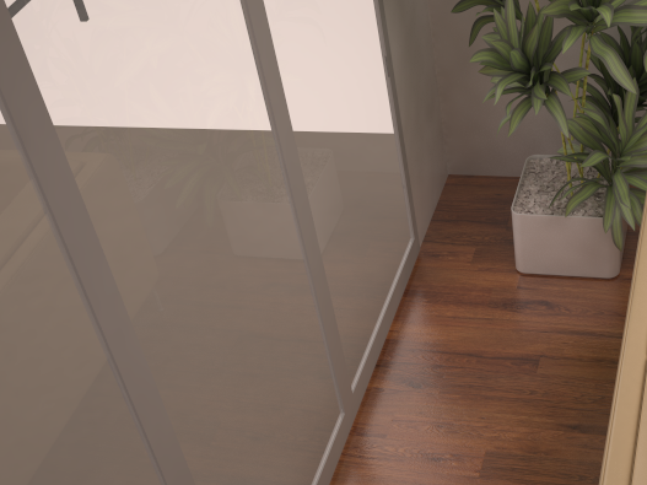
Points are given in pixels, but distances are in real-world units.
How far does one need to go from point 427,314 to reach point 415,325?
79 mm

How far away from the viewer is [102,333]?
2303mm

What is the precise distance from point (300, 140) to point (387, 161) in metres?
0.91

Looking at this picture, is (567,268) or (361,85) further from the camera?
(567,268)

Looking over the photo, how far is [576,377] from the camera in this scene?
12.9ft

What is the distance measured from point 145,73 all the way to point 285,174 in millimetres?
846

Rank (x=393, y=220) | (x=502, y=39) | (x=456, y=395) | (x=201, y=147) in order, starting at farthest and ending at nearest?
(x=393, y=220) > (x=456, y=395) > (x=502, y=39) > (x=201, y=147)

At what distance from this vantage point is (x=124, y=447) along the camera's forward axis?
7.92ft

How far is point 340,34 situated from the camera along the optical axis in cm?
361

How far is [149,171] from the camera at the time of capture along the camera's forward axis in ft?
8.11

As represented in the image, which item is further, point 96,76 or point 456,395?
point 456,395

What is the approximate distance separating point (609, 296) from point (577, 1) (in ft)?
4.13

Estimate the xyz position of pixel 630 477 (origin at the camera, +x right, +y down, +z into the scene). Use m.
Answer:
(0.74, 0.56, 2.55)

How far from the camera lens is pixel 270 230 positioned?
3135 mm

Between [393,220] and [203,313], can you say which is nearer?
[203,313]

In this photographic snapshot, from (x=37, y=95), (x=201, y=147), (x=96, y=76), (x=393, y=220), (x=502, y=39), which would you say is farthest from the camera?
(x=393, y=220)

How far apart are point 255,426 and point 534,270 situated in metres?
1.74

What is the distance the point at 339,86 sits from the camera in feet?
11.9

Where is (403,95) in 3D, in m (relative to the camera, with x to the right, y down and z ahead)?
(0.32, -0.58, 4.35)

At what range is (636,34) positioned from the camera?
12.8 ft

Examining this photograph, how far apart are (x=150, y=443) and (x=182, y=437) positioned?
172 mm

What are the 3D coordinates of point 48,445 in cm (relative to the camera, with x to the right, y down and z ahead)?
(-54, 40, 214)

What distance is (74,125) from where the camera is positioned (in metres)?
2.19
